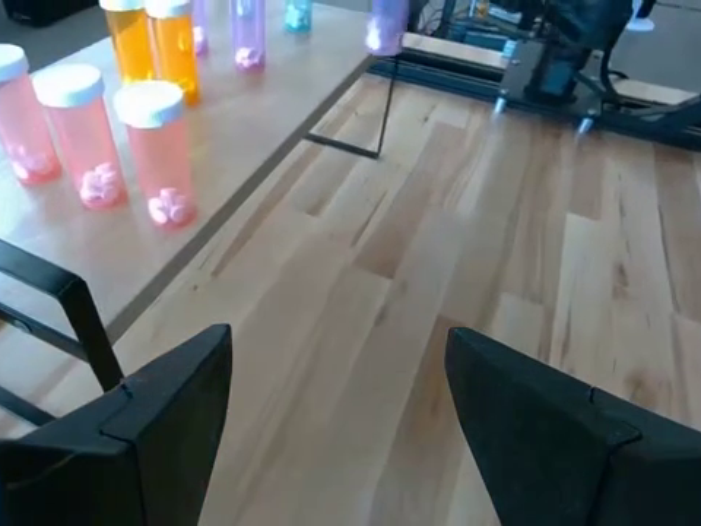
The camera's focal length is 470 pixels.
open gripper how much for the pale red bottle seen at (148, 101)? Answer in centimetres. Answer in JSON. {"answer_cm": 2.3}
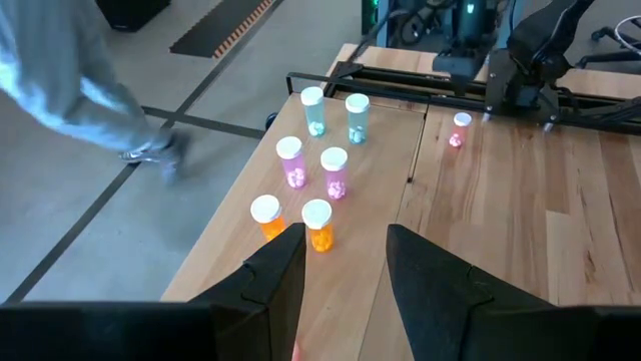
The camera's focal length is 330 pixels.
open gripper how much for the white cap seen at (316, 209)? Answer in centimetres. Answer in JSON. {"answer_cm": 2.5}
